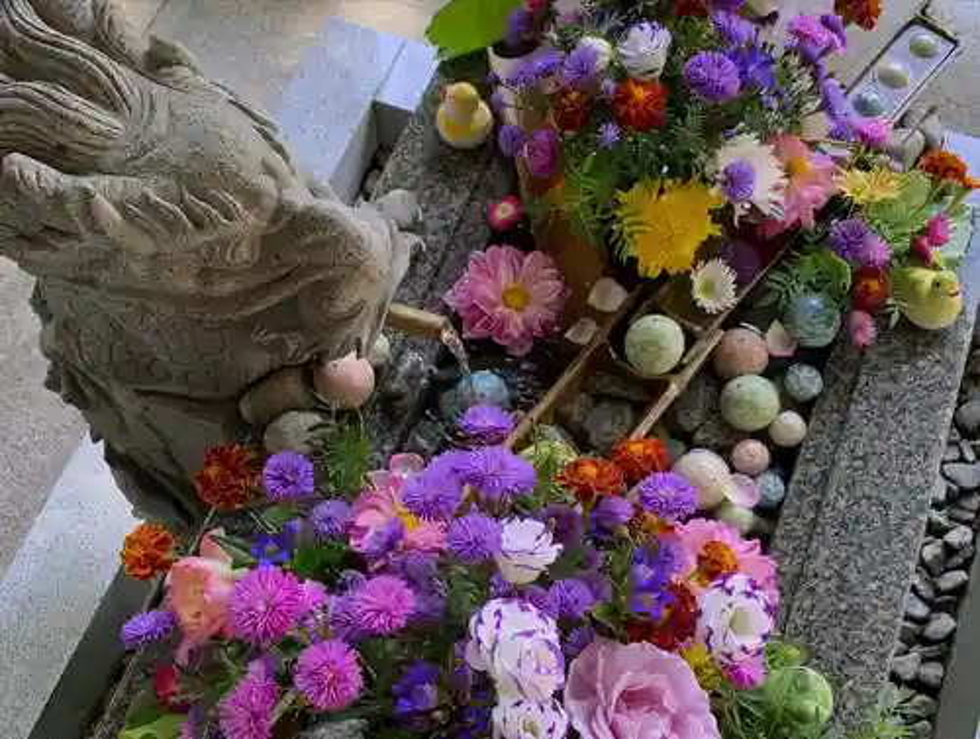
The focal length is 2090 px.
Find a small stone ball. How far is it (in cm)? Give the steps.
Pixel: (653, 345)
Edges: (630, 363), (679, 326)
Size in pixels = √((679 - 630)² + (363 - 326)²) = 61 px
Real size ≈ 4.9 cm
Distance = focal length · real size / size in pixels = 2090 · 4.9 / 61 = 167.9 cm
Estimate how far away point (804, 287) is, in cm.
171.3
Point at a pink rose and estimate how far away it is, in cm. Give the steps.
Pixel: (636, 694)
Edges: (569, 679), (714, 718)
Size in pixels = √((714 - 569)² + (718 - 679)²) = 150 px
Real size ≈ 9.4 cm
Distance = focal length · real size / size in pixels = 2090 · 9.4 / 150 = 131.0 cm
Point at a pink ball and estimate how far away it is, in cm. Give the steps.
Pixel: (345, 381)
Edges: (314, 381), (373, 381)
Size in pixels = 373 - 314 = 59 px
Real size ≈ 4.4 cm
Distance = focal length · real size / size in pixels = 2090 · 4.4 / 59 = 155.9 cm
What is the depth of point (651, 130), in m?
1.621
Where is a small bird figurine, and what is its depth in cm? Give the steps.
Pixel: (463, 116)
Edges: (455, 83), (471, 147)
Size in pixels = √((471 - 455)² + (147 - 83)²) = 66 px
Real size ≈ 5.7 cm
Distance = focal length · real size / size in pixels = 2090 · 5.7 / 66 = 180.5 cm
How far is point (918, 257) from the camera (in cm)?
171.9
